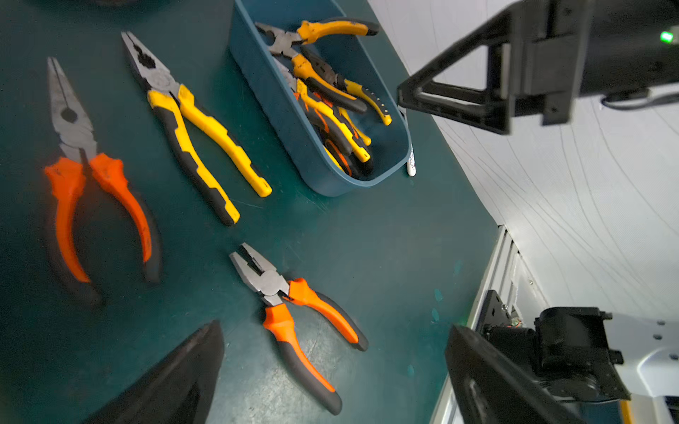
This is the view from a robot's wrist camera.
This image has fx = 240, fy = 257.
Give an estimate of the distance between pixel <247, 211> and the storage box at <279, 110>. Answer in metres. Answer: 0.10 metres
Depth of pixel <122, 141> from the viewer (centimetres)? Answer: 19 centimetres
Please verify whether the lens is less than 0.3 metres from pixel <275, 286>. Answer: yes
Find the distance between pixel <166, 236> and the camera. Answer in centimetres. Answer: 19 centimetres
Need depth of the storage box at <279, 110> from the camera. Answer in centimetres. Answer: 24 centimetres
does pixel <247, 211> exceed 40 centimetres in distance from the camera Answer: no
